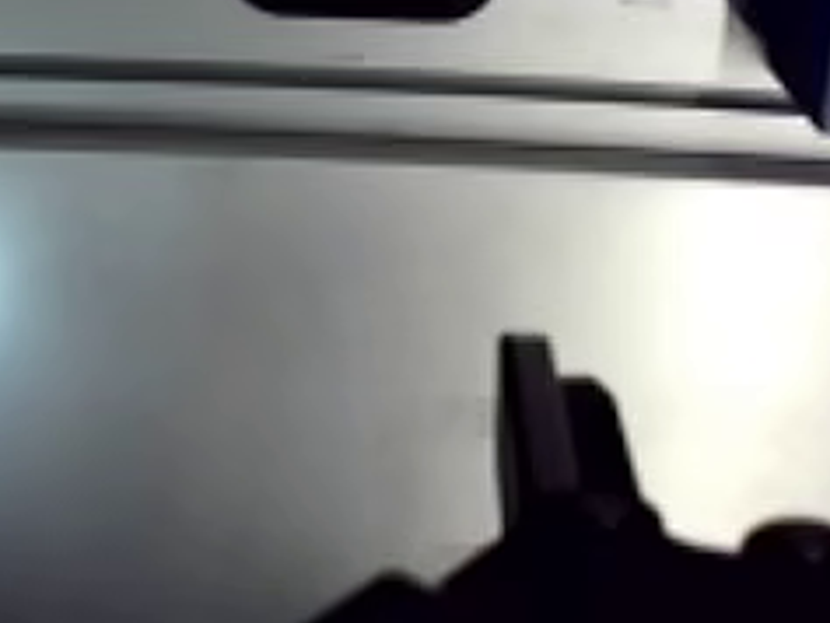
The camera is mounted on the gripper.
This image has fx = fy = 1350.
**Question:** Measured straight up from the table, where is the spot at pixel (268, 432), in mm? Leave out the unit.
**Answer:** 0

